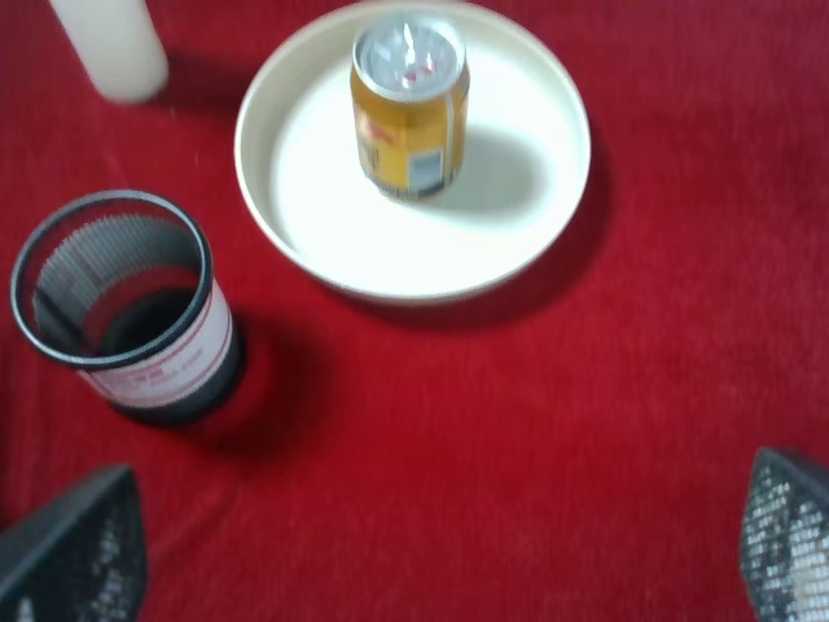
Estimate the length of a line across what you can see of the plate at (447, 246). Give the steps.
Real size ≈ 20.8 cm
Opposite edges: (235, 152), (590, 152)
Apparent size = 590 - 235 = 355 px
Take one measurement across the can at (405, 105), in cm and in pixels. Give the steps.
Real size ≈ 6.1 cm
Opposite edges: (354, 105), (466, 105)
Apparent size = 466 - 354 = 112 px
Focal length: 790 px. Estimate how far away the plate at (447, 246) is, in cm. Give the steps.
Depth = focal length * real size / apparent size = 790 * 20.8 / 355 = 46.3 cm
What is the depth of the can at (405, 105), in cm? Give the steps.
Depth = focal length * real size / apparent size = 790 * 6.1 / 112 = 43.0 cm
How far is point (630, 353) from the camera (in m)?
0.446
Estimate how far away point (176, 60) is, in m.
0.533
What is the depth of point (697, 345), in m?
0.449
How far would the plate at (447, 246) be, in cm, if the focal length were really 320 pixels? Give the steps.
Depth = focal length * real size / apparent size = 320 * 20.8 / 355 = 18.7 cm
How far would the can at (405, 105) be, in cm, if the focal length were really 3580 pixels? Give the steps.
Depth = focal length * real size / apparent size = 3580 * 6.1 / 112 = 195.0 cm
